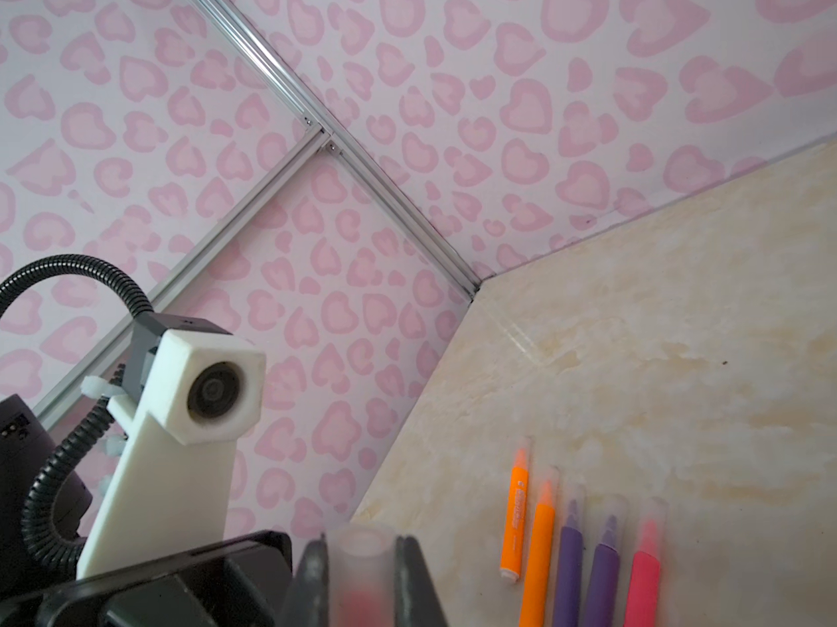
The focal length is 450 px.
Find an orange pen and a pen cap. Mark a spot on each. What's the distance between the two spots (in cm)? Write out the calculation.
Orange pen: pixel (547, 484), depth ≈ 39.2 cm
Pen cap: pixel (654, 511), depth ≈ 30.7 cm
Difference in the image plane ≈ 3.9 cm
Depth difference = 39.2 - 30.7 = 8.5 cm
Distance = √(difference in the image plane² + depth difference²) = √(3.9² + 8.5²) = 9.4 cm
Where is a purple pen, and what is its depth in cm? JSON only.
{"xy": [601, 600], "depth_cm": 29.1}
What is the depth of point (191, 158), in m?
0.712
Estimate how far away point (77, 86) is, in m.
0.658
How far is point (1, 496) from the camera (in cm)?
18.0
